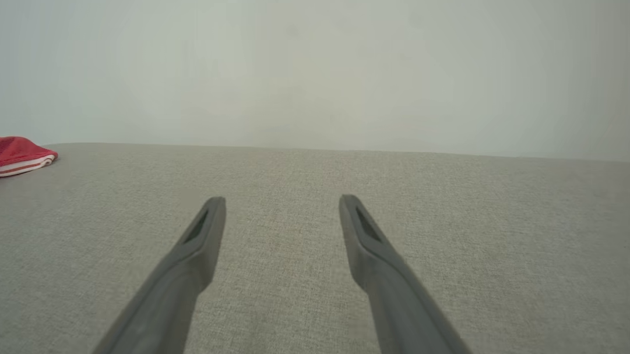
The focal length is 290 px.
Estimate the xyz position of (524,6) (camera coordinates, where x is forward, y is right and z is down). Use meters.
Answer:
(0.417, 0.288, -0.235)

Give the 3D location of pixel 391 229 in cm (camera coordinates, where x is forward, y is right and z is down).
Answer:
(22.5, 6.0, 4.1)

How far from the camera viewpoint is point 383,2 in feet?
1.46

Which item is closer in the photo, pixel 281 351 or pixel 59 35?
pixel 281 351

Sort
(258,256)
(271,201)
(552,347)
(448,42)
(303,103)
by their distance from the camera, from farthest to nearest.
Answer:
(303,103) → (448,42) → (271,201) → (258,256) → (552,347)

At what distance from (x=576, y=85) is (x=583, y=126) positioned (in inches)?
2.62

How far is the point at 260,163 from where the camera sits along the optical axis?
0.35 meters

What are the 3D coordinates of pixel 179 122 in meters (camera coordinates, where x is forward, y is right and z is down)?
(0.603, -0.290, -0.118)

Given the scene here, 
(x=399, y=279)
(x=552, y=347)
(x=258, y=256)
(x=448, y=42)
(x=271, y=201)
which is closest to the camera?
(x=399, y=279)

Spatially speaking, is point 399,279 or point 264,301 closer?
point 399,279

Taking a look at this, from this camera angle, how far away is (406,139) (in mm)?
529

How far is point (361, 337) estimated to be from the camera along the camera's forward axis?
15.2 centimetres

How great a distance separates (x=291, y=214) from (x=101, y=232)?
6.67 inches

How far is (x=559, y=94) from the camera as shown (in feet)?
1.49

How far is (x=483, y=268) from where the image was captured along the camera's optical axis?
189 millimetres

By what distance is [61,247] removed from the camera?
8.60 inches

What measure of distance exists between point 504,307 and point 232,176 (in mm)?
264

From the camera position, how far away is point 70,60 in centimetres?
58.6

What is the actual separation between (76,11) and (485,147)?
81.2 centimetres

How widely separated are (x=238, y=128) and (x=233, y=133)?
1.7 centimetres

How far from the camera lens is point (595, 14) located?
0.40 m

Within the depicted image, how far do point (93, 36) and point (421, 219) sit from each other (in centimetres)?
69.7

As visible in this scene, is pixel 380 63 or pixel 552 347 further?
pixel 380 63
